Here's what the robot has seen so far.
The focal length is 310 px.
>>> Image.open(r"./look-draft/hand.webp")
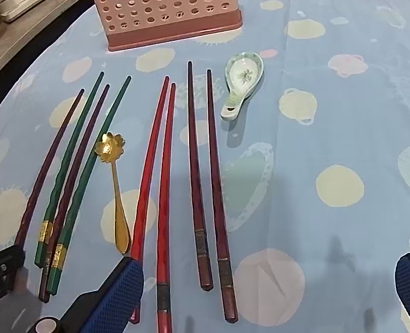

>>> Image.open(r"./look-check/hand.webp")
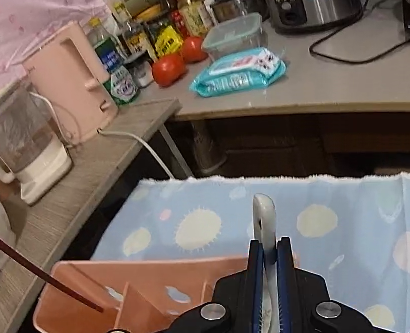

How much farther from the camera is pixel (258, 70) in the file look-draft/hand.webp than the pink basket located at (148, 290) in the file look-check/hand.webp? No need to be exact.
8 cm.
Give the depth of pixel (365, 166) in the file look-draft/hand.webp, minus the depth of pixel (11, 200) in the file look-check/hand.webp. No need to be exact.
-46 cm.
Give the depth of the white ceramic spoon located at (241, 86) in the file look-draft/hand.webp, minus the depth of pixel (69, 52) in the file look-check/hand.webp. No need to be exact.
-31 cm.
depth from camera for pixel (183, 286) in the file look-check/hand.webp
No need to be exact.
20 cm.
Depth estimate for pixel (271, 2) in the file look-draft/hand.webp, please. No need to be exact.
41 cm.
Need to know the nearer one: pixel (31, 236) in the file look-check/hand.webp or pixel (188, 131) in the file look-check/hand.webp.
Pixel (31, 236) in the file look-check/hand.webp.
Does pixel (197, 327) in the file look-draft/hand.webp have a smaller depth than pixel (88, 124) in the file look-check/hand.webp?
Yes.
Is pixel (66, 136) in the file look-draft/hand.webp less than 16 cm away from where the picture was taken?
No.
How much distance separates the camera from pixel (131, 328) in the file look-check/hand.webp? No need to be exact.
20 cm.
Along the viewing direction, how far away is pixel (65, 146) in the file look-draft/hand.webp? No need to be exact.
30 cm.
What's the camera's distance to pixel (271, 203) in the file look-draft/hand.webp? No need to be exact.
21 cm.
